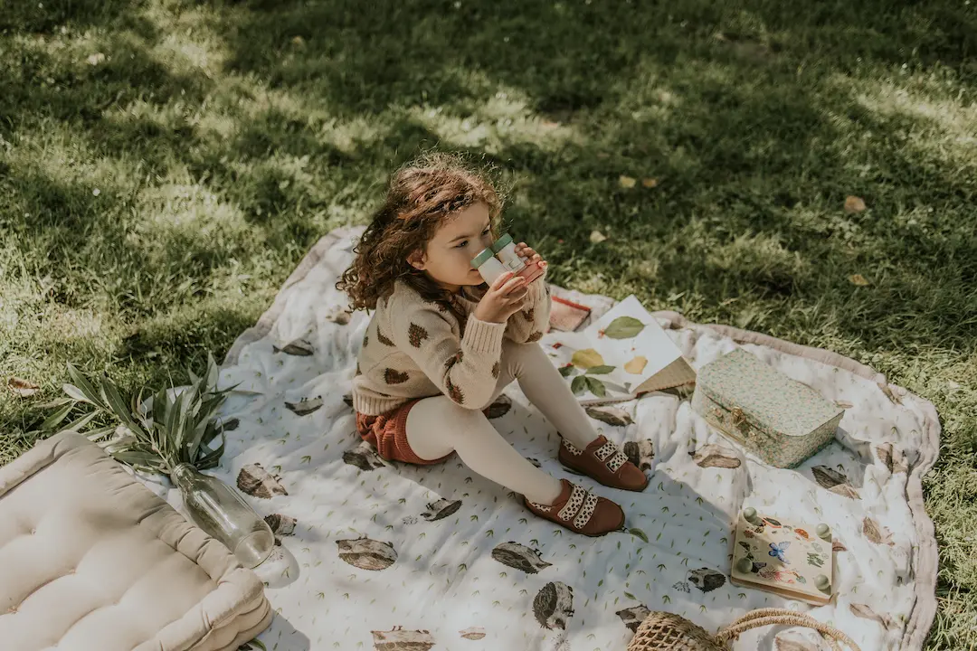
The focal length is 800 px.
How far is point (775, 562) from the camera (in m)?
2.352
